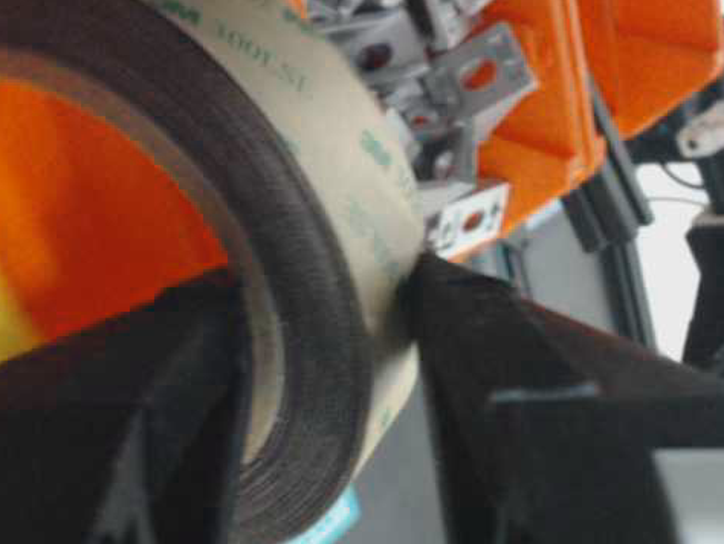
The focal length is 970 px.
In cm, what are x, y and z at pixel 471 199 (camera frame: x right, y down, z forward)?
(3.0, -2.0, 27.1)

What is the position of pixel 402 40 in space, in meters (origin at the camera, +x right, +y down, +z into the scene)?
(0.010, -0.060, 0.248)

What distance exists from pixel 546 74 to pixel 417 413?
1.471 ft

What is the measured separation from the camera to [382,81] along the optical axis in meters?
0.25

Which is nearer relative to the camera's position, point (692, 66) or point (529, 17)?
point (529, 17)

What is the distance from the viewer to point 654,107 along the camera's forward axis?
1.148ft

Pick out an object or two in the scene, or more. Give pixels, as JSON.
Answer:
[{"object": "foam", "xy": [191, 161]}]

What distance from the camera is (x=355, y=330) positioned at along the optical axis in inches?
5.59

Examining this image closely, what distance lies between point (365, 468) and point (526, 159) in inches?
16.03

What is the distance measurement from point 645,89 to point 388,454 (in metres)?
0.37

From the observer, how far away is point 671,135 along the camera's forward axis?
0.62 metres

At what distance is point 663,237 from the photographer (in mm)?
984

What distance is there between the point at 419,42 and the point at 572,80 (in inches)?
1.73

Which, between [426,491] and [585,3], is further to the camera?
[426,491]

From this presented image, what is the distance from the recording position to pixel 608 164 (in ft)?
1.04

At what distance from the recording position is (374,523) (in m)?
0.65

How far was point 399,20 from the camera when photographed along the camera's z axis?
24.7cm

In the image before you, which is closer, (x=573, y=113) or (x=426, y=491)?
(x=573, y=113)
